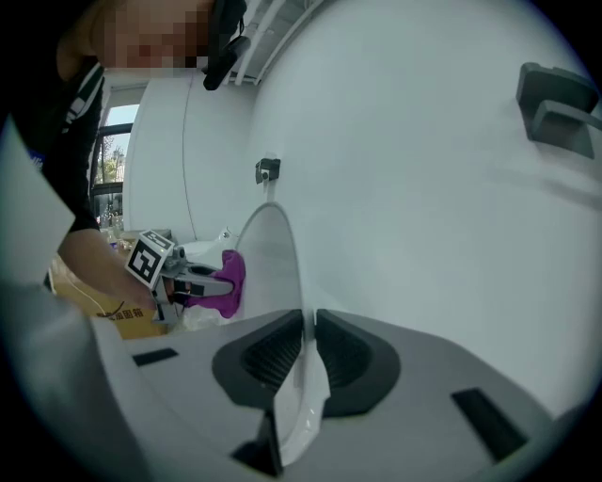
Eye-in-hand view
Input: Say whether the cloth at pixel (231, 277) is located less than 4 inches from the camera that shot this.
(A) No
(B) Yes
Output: (A)
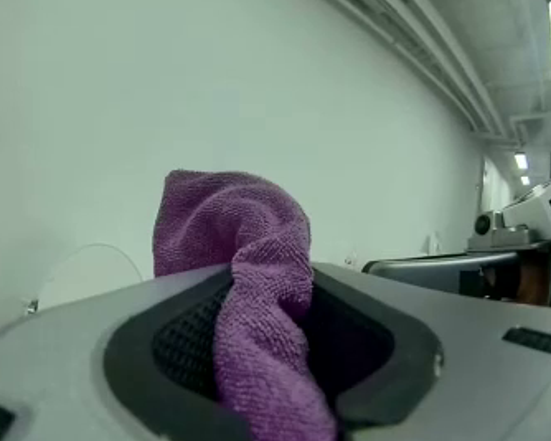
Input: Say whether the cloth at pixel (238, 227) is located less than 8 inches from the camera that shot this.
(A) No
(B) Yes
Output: (B)
